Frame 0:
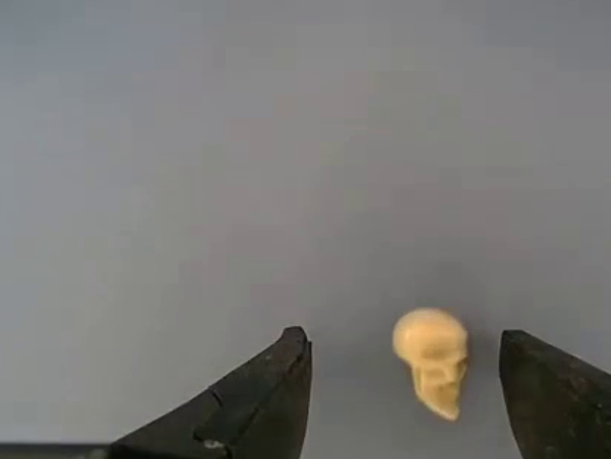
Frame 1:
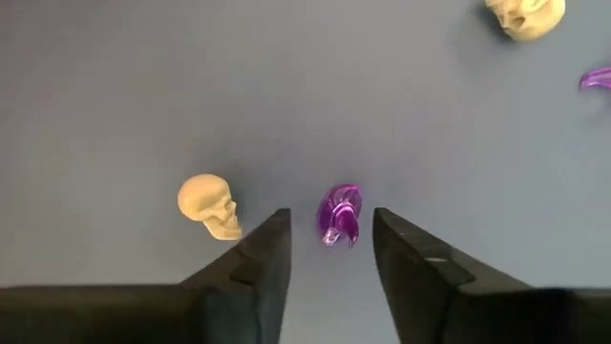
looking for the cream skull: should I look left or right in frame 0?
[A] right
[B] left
A
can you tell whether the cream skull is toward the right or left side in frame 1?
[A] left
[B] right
A
